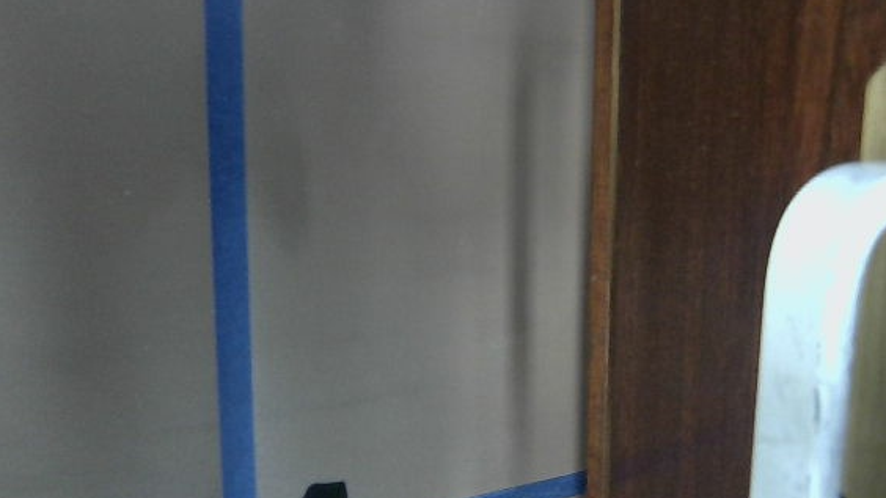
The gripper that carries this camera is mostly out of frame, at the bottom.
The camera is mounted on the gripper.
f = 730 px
Q: How much do I need to move up or down, in my own frame, to center the gripper on the white handle at <806, 390>?
A: 3.5 cm up
Q: Should the hand be moved left or right to match up with the white handle at <806, 390>?
A: right
